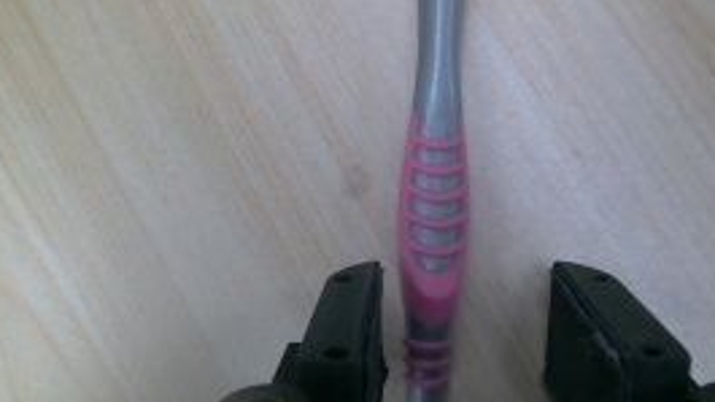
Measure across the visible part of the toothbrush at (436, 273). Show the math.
Physical size ≈ 1.2 cm
Edge pixels: (401, 273), (463, 274)
Size in pixels = √((463 − 401)² + (274 − 273)²) = 62 px
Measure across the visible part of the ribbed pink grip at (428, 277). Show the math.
Physical size ≈ 4.8 cm
Edge pixels: (421, 387), (438, 139)
Size in pixels = √((438 − 421)² + (387 − 139)²) = 249 px
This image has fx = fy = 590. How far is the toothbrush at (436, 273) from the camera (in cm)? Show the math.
Distance from the camera = focal length × physical size / size in pixels = 590 × 1.2 / 62 = 11.4 cm
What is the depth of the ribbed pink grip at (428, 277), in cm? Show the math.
Distance from the camera = focal length × physical size / size in pixels = 590 × 4.8 / 249 = 11.4 cm
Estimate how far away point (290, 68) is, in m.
0.122
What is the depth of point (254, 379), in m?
0.120
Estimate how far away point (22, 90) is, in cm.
12.5
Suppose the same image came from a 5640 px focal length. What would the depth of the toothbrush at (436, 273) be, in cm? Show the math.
Distance from the camera = focal length × physical size / size in pixels = 5640 × 1.2 / 62 = 109.2 cm
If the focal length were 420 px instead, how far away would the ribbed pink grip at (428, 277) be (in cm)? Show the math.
Distance from the camera = focal length × physical size / size in pixels = 420 × 4.8 / 249 = 8.1 cm
